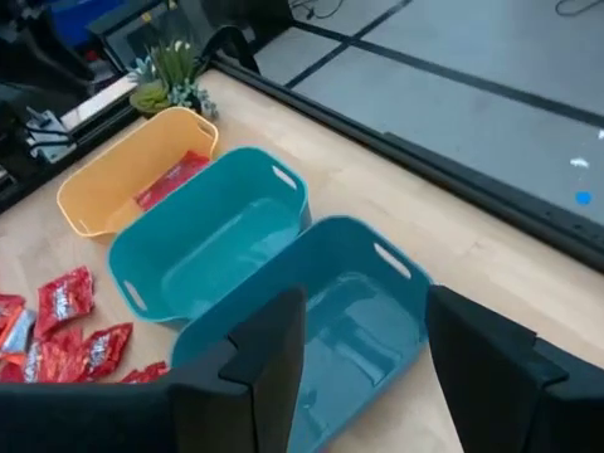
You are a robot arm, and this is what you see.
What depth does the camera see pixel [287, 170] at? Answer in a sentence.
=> Seen from the camera, pixel [287, 170] lies at a depth of 44.1 centimeters.
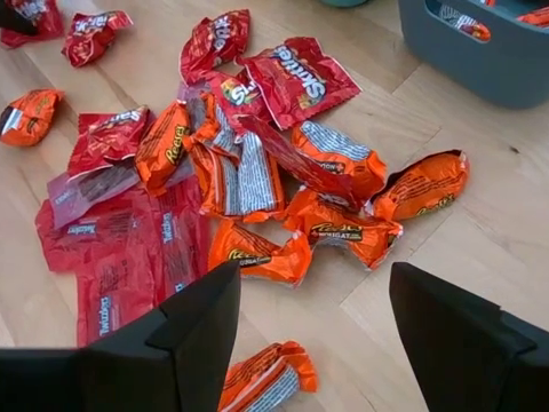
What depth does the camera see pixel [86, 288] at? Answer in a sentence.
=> Seen from the camera, pixel [86, 288] lies at a depth of 26.7 centimeters.
